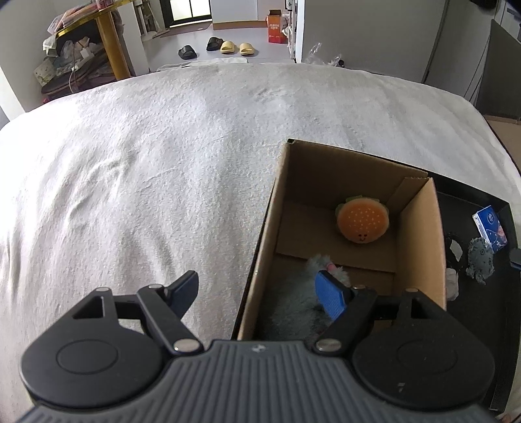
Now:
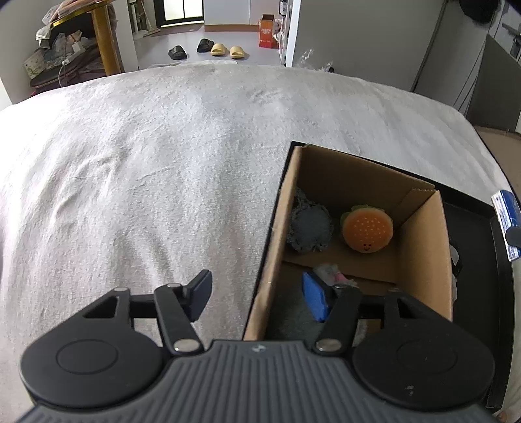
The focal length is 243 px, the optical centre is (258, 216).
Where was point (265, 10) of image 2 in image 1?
[272, 5]
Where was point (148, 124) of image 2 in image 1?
[155, 127]
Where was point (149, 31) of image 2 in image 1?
[158, 32]
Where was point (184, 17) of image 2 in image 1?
[191, 16]
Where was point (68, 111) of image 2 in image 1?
[78, 117]
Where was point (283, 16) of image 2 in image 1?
[290, 11]
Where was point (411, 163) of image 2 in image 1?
[415, 155]
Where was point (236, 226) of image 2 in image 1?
[235, 223]
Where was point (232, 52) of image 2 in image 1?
[241, 49]
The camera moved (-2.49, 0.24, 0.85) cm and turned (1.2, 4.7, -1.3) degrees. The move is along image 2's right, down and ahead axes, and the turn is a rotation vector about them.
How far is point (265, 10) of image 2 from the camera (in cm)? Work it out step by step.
Same point in image 1: (272, 5)
Lens distortion: too large to triangulate
Depth ≈ 164.7 cm
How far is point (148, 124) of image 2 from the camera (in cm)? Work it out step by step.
Same point in image 1: (155, 127)
Lens distortion: too large to triangulate
Depth ≈ 36.5 cm
